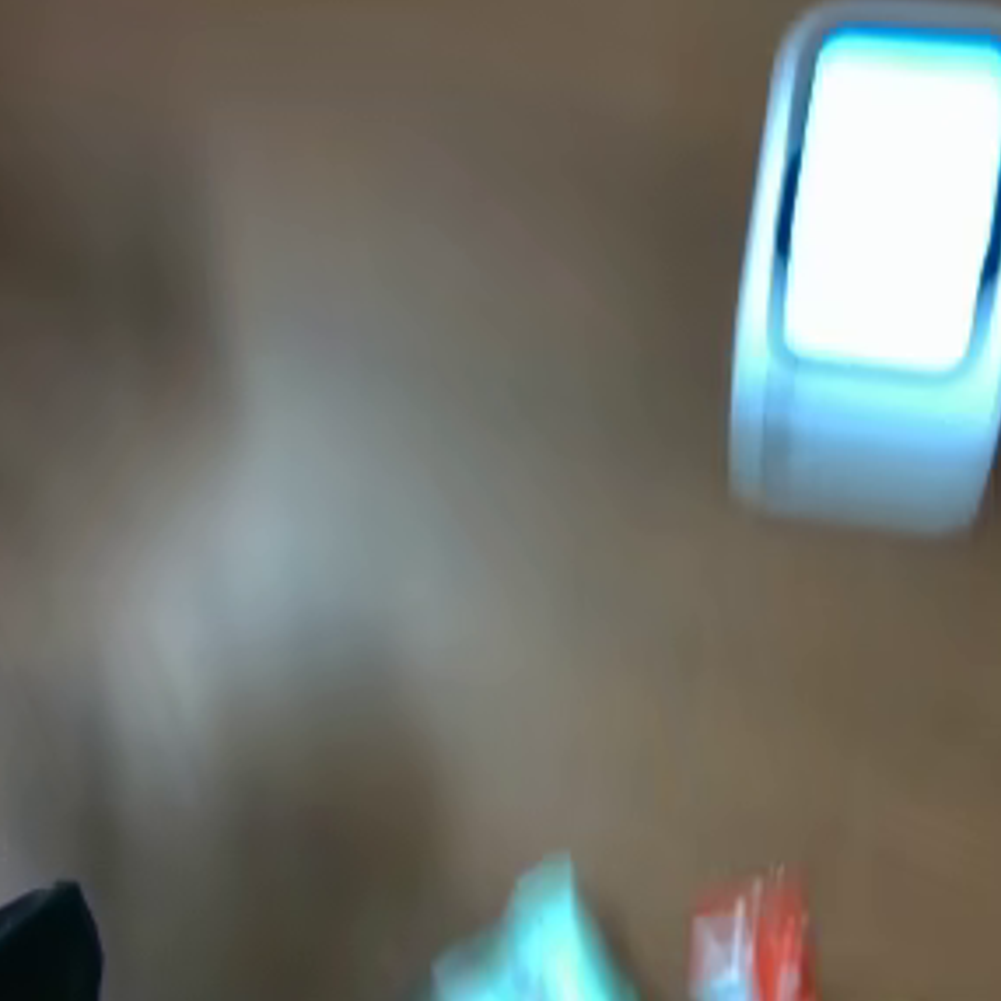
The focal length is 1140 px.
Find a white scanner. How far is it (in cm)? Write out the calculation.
Location: (915, 82)
Edges: (855, 524), (923, 0)
Size in the image = √((923 − 855)² + (524 − 0)²) = 528 px
Actual size ≈ 17.2 cm
Depth = focal length × actual size / size in the image = 1140 × 17.2 / 528 = 37.1 cm
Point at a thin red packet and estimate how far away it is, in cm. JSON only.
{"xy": [750, 925], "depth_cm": 33.8}
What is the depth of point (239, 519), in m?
0.415
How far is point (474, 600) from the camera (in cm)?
39.2
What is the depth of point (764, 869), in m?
0.346
